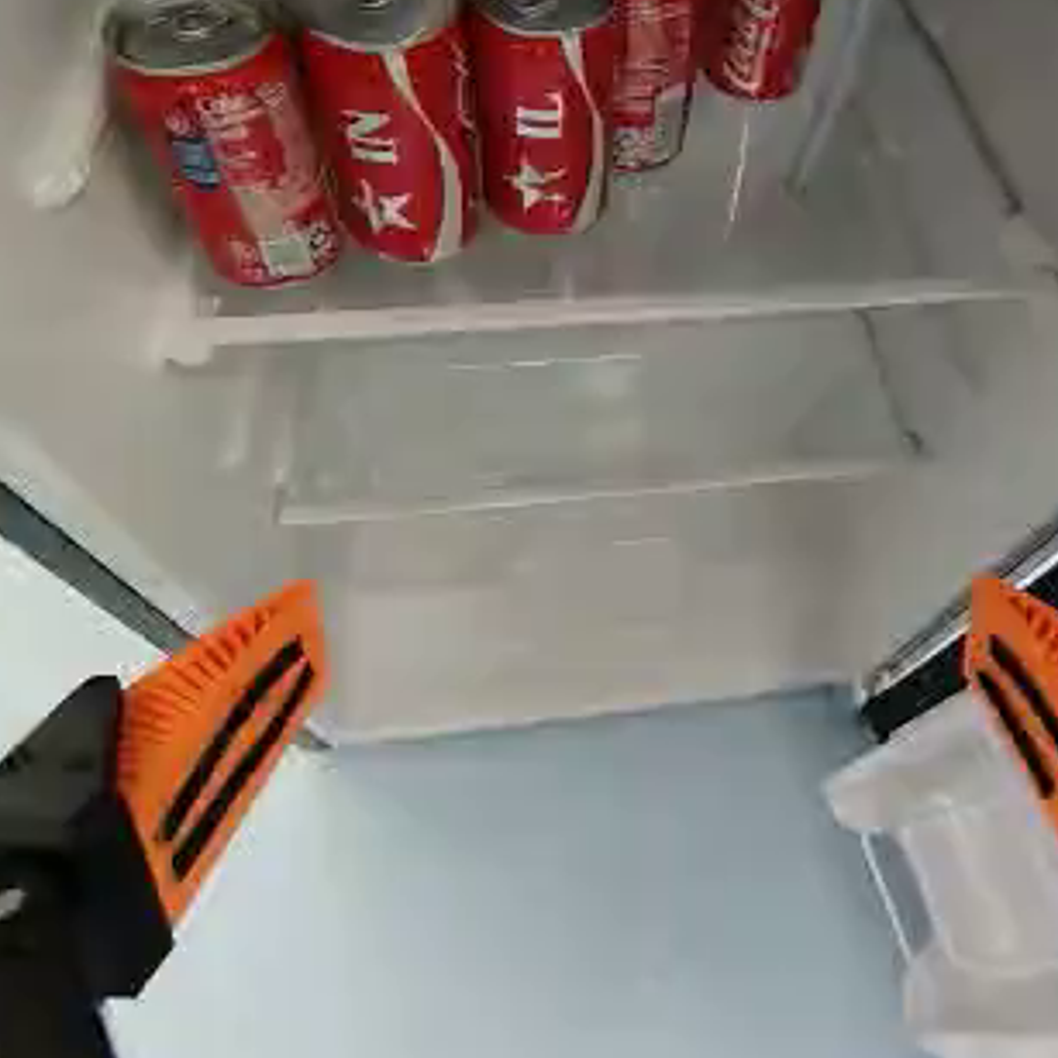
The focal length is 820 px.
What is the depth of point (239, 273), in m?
0.329
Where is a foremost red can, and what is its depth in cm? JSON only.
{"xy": [205, 77], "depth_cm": 26.2}
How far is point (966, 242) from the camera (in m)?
0.444
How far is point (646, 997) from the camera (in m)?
0.539
